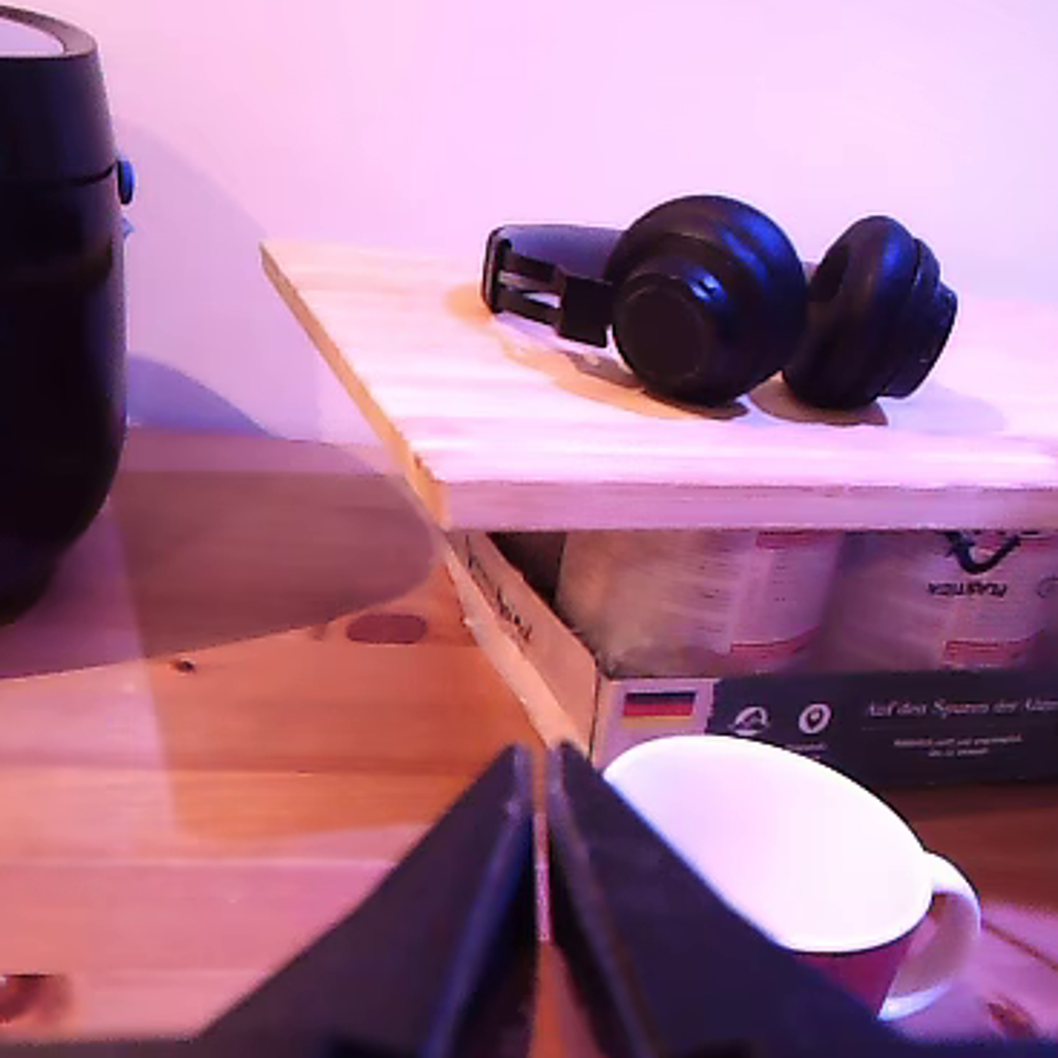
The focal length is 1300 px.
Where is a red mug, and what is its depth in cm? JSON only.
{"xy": [789, 872], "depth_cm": 32.2}
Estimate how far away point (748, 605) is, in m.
0.456
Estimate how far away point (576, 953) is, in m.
0.107
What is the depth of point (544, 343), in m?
0.520
